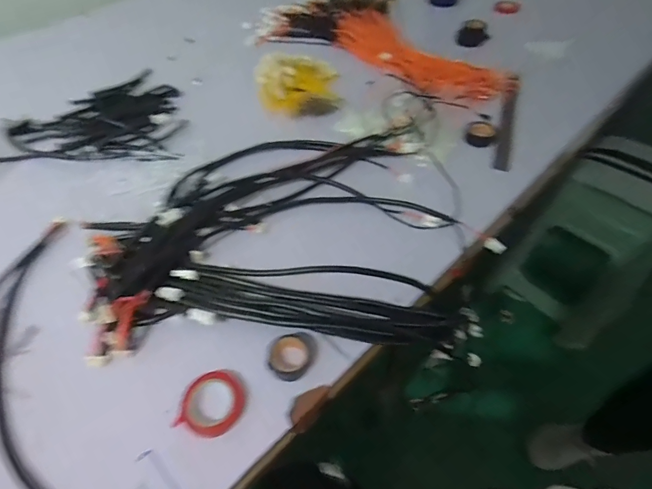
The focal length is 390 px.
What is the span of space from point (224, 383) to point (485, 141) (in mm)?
524

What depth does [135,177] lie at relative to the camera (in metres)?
0.594

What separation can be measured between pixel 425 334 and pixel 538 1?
82.4cm

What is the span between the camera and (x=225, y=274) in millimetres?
458

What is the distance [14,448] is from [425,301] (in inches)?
17.33

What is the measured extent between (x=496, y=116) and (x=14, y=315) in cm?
79.2

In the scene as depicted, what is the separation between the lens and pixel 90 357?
393 mm

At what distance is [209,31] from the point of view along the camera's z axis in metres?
0.946

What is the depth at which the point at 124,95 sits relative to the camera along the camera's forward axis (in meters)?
0.751

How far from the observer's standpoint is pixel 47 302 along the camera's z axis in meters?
0.451

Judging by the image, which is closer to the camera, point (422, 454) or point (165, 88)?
point (165, 88)

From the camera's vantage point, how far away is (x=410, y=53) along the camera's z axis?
0.798m

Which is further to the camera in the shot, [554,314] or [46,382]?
[554,314]

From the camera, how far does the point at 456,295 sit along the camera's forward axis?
4.262 feet

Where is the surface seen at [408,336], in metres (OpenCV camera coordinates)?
(0.088, 0.099, 0.419)

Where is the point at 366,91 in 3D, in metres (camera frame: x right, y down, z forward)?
(0.079, -0.307, 0.779)

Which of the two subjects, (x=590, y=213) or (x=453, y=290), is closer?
(x=590, y=213)

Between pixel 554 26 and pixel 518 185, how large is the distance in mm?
640

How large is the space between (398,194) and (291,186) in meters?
0.160

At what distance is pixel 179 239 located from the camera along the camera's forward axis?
1.580 feet

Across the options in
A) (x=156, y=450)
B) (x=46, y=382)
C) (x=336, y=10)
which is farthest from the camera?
(x=336, y=10)

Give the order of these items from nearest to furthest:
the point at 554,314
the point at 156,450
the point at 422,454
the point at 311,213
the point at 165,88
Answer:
the point at 156,450
the point at 311,213
the point at 165,88
the point at 422,454
the point at 554,314

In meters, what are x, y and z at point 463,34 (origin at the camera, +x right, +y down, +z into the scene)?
(0.326, -0.500, 0.939)
